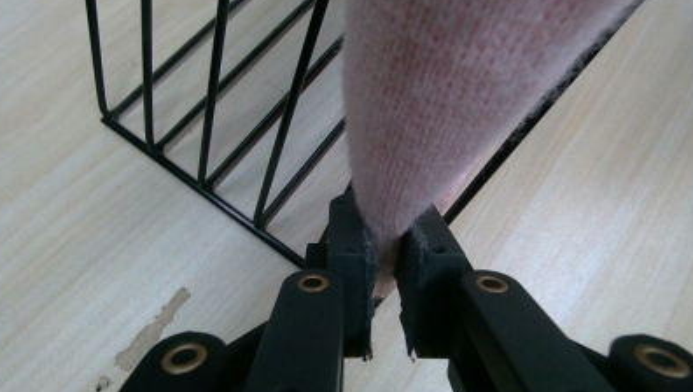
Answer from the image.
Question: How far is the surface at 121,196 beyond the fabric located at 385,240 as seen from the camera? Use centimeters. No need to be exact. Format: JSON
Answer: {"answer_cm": 9}

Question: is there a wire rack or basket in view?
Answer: yes, a black one

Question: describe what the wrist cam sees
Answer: A black gripper pinches a fuzzy pink knit item beside a black wire basket or rack on a light wood-grain surface.

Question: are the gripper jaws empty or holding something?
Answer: holding something

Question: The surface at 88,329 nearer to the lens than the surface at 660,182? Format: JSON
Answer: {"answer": true}

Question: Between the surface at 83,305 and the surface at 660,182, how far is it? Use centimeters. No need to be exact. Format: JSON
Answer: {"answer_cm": 29}

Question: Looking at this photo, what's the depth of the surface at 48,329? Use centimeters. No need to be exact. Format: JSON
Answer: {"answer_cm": 16}

